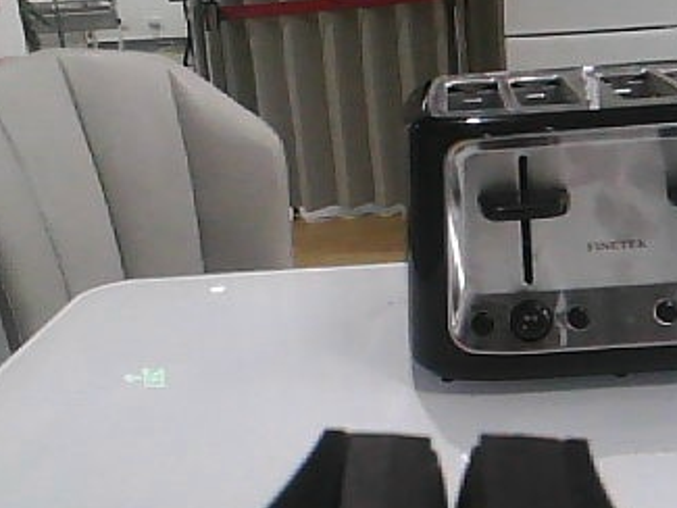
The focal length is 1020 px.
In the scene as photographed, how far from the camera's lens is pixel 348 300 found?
0.844 metres

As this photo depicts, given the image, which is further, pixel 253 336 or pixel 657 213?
pixel 253 336

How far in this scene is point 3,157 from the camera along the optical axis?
59.25 inches

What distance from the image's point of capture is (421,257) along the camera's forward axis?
0.628 metres

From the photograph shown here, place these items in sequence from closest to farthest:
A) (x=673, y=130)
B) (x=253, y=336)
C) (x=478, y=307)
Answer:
(x=673, y=130) < (x=478, y=307) < (x=253, y=336)

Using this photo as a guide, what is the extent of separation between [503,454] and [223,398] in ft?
1.913

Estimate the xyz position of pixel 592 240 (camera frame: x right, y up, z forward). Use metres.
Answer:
(0.154, 0.008, 0.609)

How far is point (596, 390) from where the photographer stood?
62.4cm

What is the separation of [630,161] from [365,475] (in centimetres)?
52.0

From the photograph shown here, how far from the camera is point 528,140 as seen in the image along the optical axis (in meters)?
0.595

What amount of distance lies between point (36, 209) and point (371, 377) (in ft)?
3.251

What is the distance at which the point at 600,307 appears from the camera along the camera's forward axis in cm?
61.6

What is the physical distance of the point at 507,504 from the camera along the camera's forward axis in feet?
0.325

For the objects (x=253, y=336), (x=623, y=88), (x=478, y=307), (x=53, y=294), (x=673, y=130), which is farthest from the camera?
(x=53, y=294)

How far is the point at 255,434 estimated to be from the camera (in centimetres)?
62.3

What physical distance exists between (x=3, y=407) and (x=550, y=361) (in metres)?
0.362

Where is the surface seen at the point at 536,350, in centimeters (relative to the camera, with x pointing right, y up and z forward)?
(12.2, -6.0, 62.0)

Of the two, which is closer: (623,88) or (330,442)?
(330,442)

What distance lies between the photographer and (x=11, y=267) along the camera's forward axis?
4.881 feet

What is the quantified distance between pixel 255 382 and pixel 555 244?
22.8 cm

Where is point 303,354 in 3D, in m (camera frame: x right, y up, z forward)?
(-0.025, -0.073, 0.738)

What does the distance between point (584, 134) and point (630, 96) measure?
0.077 meters
